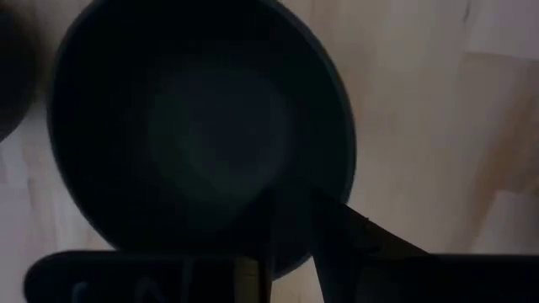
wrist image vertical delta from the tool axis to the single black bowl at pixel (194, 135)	3 mm up
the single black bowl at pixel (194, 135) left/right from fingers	64 mm left
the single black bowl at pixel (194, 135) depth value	187 mm
